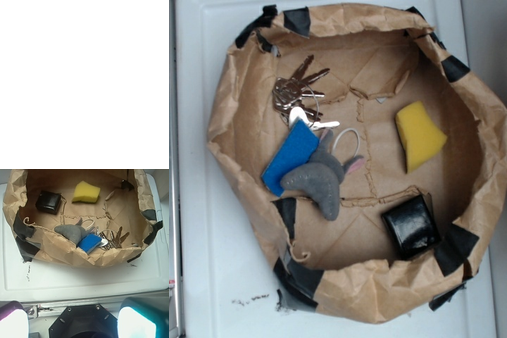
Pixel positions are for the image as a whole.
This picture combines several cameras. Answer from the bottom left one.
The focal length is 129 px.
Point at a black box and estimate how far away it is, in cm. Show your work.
Pixel: (49, 202)
Edge pixels: (38, 199), (59, 204)
Size in pixels = √((59 − 38)² + (204 − 199)²) = 22 px
Real size ≈ 5.0 cm
Distance = focal length × real size / size in pixels = 129 × 5.0 / 22 = 29.3 cm
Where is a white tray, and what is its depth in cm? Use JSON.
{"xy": [78, 279], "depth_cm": 28.9}
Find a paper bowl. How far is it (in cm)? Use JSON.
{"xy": [66, 252], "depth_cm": 17.9}
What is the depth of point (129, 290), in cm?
28.2
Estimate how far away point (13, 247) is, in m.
0.301
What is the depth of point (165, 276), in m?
0.282
